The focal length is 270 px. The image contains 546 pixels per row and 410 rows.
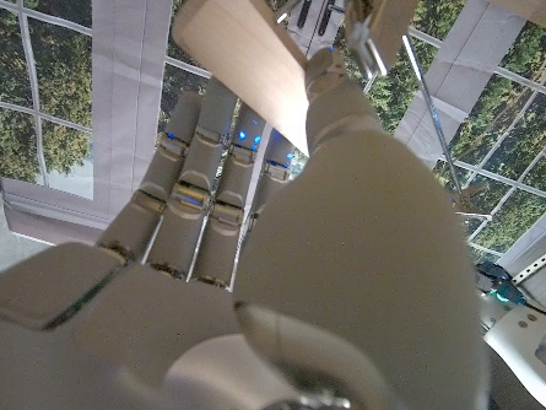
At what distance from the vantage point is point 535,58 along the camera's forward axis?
2.273 ft

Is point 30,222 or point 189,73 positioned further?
point 30,222

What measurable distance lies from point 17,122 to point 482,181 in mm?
1227

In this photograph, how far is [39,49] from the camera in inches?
21.41

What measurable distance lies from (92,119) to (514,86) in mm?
1005

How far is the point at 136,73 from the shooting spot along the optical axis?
0.591 m

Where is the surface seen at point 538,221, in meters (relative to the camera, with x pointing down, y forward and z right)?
(0.049, 0.907, 0.783)

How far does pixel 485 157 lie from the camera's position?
79.5cm

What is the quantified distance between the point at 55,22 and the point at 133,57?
15.5 cm

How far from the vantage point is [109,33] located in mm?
550

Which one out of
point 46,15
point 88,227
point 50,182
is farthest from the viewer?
point 88,227

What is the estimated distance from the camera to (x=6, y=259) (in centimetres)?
88.0

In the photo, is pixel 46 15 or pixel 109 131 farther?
pixel 109 131

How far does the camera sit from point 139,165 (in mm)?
697

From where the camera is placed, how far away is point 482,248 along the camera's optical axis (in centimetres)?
94.1

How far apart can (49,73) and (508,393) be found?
2.638 m

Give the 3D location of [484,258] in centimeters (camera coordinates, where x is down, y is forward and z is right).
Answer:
(16.4, 96.1, 67.7)
